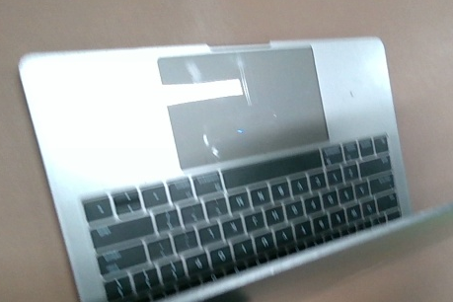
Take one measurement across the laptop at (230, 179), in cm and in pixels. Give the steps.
Physical size ≈ 17.2 cm
Edges: (197, 44), (255, 280)
Size in pixels = √((255 - 197)² + (280 - 44)²) = 243 px
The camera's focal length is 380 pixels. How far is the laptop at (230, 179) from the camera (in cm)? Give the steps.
Distance from the camera = focal length · physical size / size in pixels = 380 · 17.2 / 243 = 26.9 cm
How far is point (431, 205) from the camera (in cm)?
40.3
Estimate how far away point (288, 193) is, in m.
0.312
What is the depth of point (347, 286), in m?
0.350
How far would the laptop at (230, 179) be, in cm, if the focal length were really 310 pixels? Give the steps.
Distance from the camera = focal length · physical size / size in pixels = 310 · 17.2 / 243 = 21.9 cm
